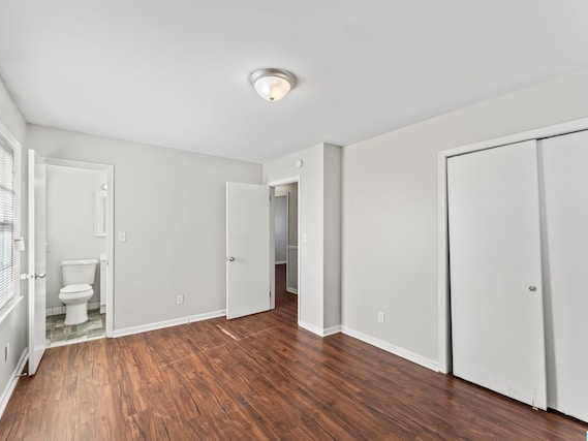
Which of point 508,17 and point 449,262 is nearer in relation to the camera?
point 508,17

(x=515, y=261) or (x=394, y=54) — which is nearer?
(x=394, y=54)

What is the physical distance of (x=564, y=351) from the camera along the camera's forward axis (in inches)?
82.2

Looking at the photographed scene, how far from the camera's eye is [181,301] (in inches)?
150

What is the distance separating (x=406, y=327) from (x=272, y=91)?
2.61 meters

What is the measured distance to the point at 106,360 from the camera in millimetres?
2731

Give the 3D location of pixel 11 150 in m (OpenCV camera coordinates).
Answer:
(-2.40, -0.60, 2.29)

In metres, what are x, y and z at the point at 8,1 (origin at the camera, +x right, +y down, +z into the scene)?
(-1.38, -1.06, 1.30)

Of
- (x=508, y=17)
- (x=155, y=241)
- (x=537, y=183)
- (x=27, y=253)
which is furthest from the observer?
(x=155, y=241)

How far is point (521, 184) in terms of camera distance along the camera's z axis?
2269 mm

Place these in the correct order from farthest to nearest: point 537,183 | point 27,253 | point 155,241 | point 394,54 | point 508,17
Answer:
point 155,241 > point 27,253 > point 537,183 > point 394,54 > point 508,17

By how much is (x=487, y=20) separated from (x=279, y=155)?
116 inches

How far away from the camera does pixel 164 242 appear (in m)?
3.69

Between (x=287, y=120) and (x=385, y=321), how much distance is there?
2414 millimetres

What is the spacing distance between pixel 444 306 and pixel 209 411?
7.19 ft

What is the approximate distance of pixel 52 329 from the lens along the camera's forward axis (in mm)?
3447

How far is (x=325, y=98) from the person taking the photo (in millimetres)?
2381

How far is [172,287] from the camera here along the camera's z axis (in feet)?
12.2

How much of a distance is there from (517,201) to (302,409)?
2294 millimetres

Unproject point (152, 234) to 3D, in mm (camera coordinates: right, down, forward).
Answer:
(-1855, 189, 3598)

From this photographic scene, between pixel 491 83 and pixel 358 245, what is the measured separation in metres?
2.03

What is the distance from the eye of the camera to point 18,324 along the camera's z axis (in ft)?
8.08
